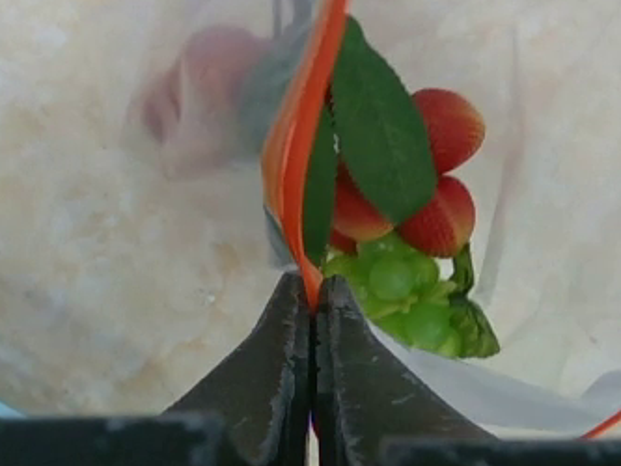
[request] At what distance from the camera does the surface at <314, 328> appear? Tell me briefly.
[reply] About 4.6 in from the camera.
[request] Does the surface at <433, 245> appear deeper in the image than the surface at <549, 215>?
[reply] nope
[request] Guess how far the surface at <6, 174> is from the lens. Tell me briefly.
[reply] Roughly 15.9 in from the viewpoint.
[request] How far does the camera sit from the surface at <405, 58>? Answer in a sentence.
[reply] The camera is 18.9 in from the surface at <405, 58>.
